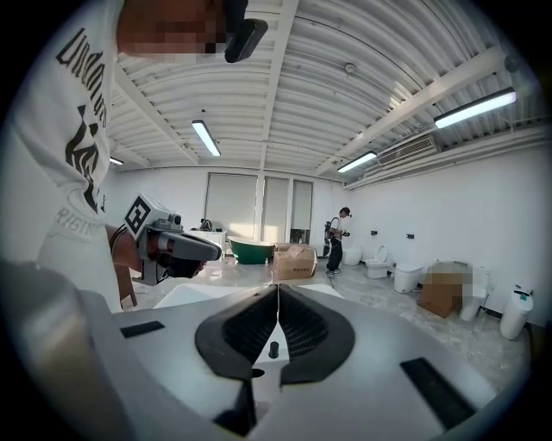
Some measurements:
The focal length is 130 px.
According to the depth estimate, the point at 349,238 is 4.32 m from the camera.
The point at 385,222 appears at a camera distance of 2.98 m.
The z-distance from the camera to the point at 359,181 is 3.49 m.
